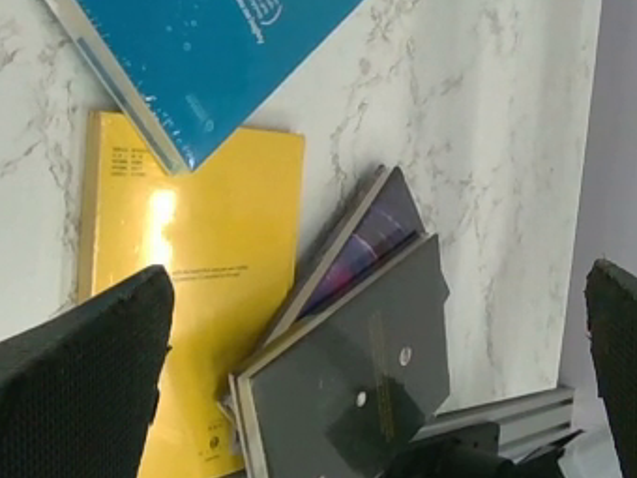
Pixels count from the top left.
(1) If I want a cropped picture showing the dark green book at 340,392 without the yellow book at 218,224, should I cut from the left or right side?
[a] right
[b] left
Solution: b
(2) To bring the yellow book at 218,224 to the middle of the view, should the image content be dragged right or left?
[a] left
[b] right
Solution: b
